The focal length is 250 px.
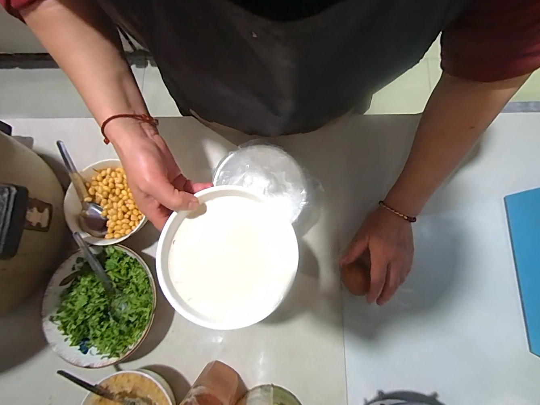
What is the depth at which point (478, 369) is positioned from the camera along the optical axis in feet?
1.36

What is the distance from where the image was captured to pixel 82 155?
1.629ft

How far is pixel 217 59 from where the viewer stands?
0.667 feet

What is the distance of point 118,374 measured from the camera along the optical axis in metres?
0.37

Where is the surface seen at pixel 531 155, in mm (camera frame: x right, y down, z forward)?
(565, -102, 549)

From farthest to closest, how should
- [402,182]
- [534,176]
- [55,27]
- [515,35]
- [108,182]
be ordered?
[534,176] → [108,182] → [402,182] → [55,27] → [515,35]

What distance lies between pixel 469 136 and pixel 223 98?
0.968 feet

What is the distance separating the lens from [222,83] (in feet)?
0.77

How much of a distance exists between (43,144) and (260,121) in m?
0.48

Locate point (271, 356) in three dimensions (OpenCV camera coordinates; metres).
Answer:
(0.002, 0.259, 0.428)

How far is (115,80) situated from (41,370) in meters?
0.50

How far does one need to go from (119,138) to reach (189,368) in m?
0.37

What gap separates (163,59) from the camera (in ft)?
0.76

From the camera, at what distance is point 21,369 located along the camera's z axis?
0.43m

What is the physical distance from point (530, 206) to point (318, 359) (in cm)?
42.2

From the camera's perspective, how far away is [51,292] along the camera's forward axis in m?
0.41

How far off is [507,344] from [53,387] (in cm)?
76.6

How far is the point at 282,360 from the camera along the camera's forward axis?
42.6 centimetres

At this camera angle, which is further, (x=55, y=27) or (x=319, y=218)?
(x=319, y=218)

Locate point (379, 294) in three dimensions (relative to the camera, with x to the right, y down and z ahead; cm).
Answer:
(17.1, 14.3, 39.4)

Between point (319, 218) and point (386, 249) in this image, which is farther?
point (319, 218)

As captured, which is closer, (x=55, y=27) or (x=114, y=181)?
(x=55, y=27)

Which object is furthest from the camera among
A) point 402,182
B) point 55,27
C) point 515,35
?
point 402,182
